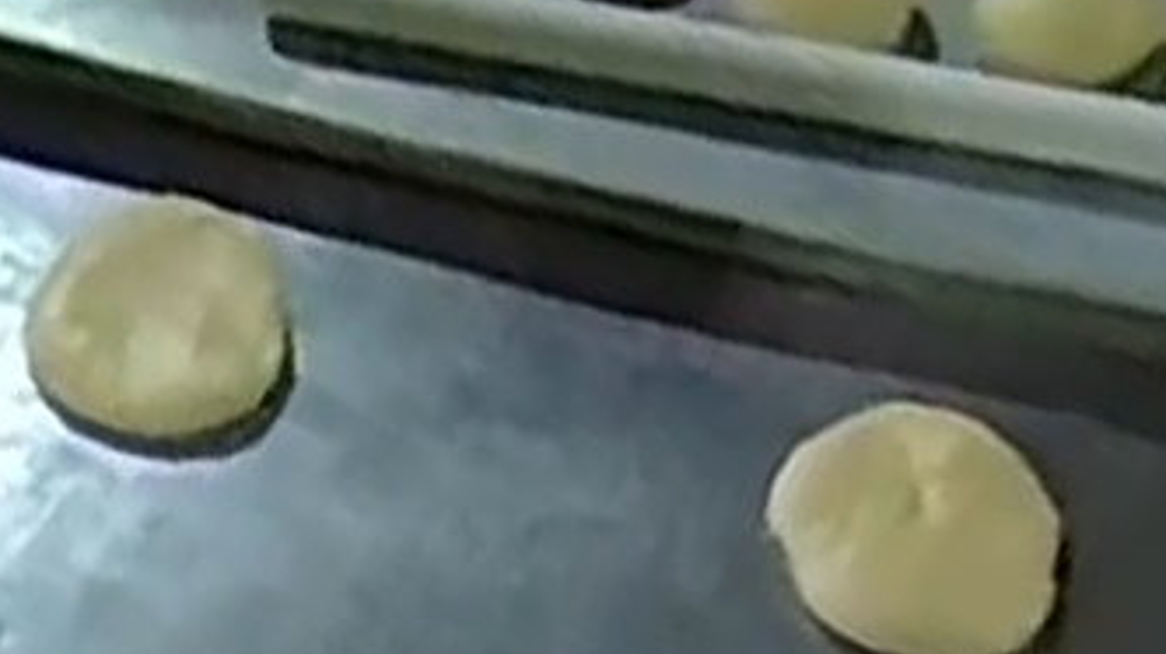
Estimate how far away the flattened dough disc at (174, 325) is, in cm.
76.9
